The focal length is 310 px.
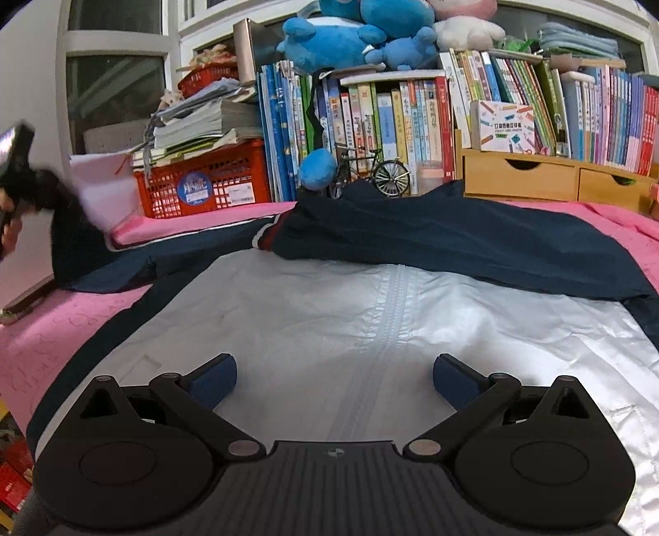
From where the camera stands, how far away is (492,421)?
65 millimetres

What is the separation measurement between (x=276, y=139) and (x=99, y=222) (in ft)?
1.42

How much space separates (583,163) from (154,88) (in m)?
1.06

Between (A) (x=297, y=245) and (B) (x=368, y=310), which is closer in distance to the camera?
(B) (x=368, y=310)

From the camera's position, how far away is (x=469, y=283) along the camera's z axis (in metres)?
0.21

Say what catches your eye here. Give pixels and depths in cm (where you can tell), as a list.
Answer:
- pink bedspread [62, 330]
- red crate [206, 186]: 58.8 cm
- model bicycle [374, 175]

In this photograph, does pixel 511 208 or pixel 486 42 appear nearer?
pixel 511 208

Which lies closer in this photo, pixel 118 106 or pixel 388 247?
pixel 388 247

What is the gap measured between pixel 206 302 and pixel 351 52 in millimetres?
515

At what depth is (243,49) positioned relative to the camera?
455 millimetres

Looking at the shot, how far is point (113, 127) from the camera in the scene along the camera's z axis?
528 millimetres

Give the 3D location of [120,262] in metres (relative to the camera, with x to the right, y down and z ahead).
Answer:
(-0.317, -0.033, 0.374)

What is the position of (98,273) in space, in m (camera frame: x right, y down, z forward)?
(-0.346, -0.018, 0.350)

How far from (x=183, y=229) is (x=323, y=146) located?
30.2cm

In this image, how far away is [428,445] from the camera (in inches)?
2.22

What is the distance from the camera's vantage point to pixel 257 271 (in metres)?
0.27

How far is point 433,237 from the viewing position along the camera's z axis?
0.28m

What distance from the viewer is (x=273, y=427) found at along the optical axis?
118mm
